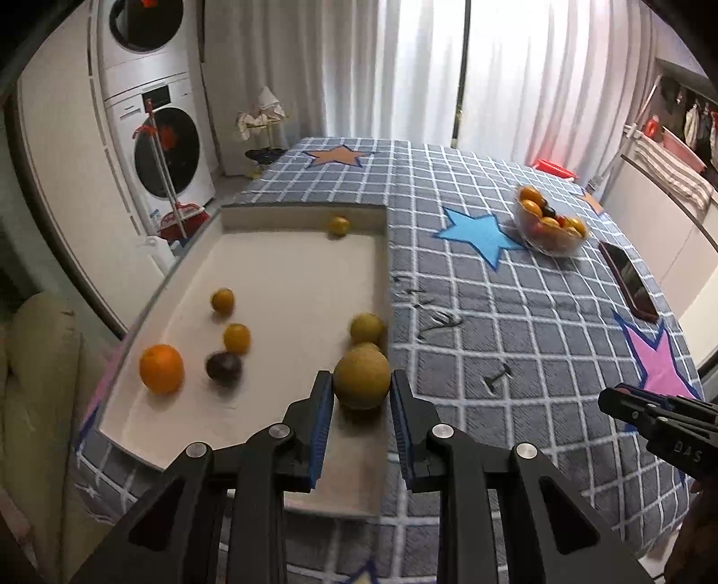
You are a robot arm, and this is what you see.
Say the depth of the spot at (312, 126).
141.4 centimetres

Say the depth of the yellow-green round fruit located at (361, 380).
10.7 centimetres

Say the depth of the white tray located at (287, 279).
25.9 centimetres

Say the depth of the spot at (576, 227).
27.3 centimetres

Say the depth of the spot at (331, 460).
15.5 centimetres

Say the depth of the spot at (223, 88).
122.3 centimetres

